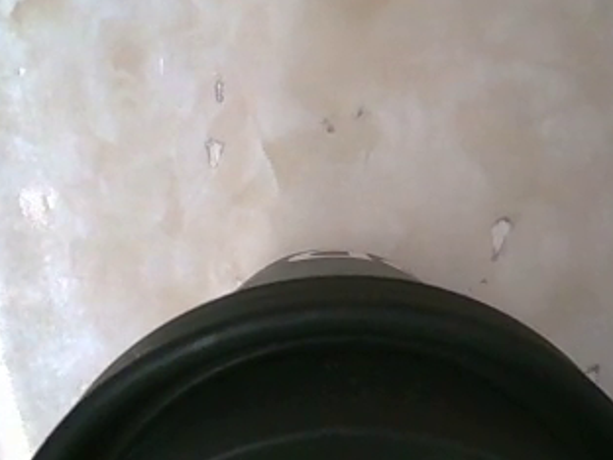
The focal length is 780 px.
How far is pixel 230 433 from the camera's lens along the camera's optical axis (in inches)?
2.99

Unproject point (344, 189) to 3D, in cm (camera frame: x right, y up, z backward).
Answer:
(1.1, 1.1, -21.1)

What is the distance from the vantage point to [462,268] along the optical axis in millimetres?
213

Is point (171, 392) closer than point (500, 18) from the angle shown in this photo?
Yes

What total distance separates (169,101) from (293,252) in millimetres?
51

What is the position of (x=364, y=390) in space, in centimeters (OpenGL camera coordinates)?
(0.6, -1.7, -8.0)

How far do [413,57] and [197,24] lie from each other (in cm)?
5.7

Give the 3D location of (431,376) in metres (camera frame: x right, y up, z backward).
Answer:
(0.014, -0.016, -0.085)

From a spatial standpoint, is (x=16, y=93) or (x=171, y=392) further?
(x=16, y=93)

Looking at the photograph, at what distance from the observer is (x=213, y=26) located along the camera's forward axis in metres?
0.208

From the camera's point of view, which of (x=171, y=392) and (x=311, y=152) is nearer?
(x=171, y=392)

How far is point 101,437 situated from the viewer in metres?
0.091

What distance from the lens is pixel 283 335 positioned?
0.088m

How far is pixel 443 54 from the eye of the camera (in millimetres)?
210

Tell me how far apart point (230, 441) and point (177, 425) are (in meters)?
0.011

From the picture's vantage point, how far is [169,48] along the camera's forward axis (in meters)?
0.208

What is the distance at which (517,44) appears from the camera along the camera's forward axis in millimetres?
211

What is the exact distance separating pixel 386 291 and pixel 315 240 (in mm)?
120

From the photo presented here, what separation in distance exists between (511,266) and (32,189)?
5.11 inches

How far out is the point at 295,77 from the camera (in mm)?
210

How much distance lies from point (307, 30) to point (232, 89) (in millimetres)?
25
